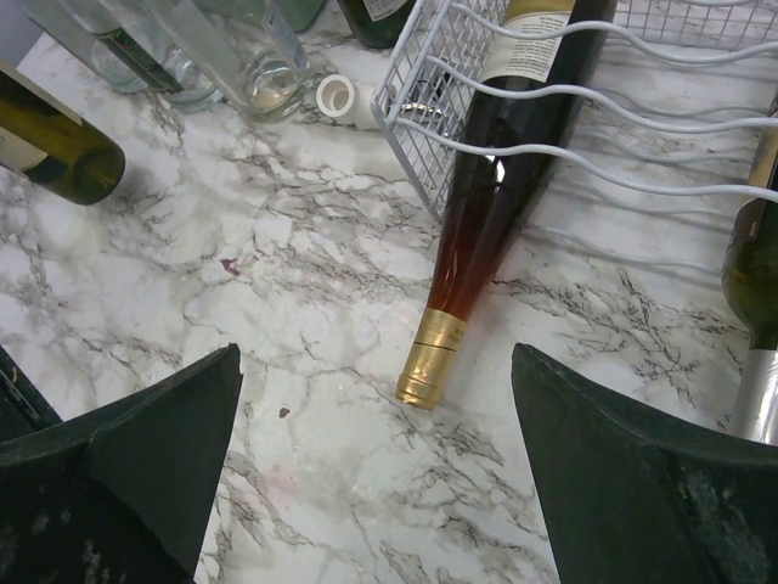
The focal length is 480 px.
closest to claw, the olive-green wine bottle at [377, 21] or the gold cap at [439, 335]:
gold cap
